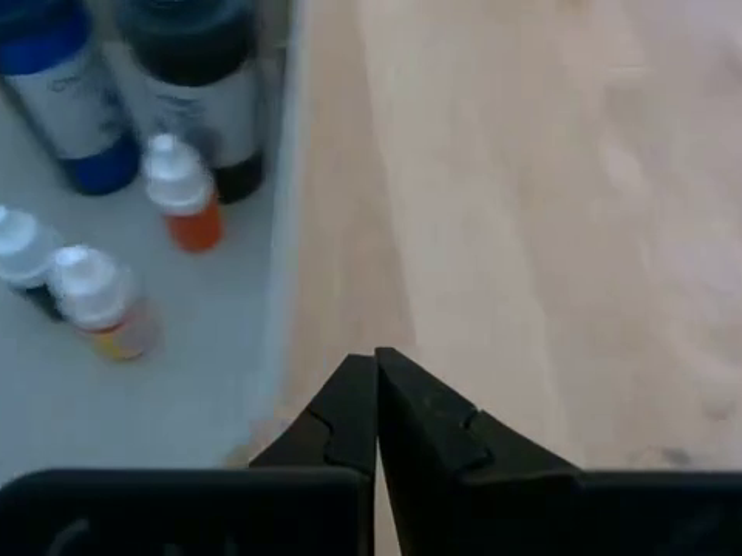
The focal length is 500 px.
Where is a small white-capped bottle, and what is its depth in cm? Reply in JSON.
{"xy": [95, 284], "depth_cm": 13.0}
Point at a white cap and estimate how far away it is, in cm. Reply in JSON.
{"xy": [19, 244], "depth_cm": 13.3}
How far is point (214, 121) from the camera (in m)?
0.146
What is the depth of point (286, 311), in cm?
16.9
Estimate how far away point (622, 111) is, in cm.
22.6
